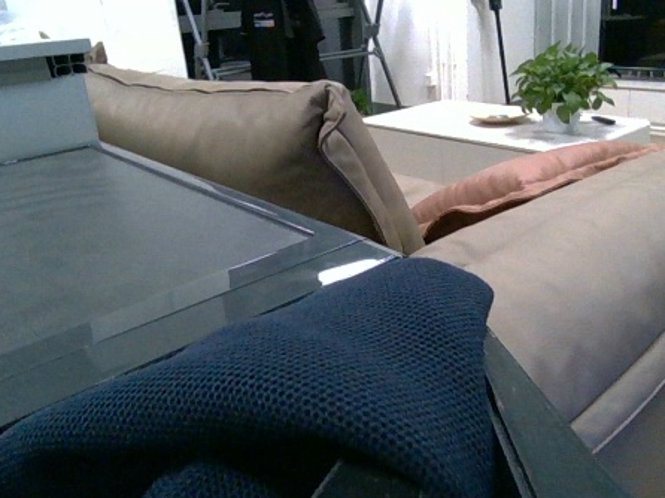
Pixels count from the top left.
which one is more distant the spot at pixel (372,202) or the brown sofa at (618,245) The spot at pixel (372,202)
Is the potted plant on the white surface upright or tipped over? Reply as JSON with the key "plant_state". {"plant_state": "upright"}
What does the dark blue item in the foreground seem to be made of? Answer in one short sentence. It seems to be made of a mesh-like woven fabric.
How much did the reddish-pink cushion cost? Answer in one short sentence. The photo can't show what the cushion cost, so I can't tell.
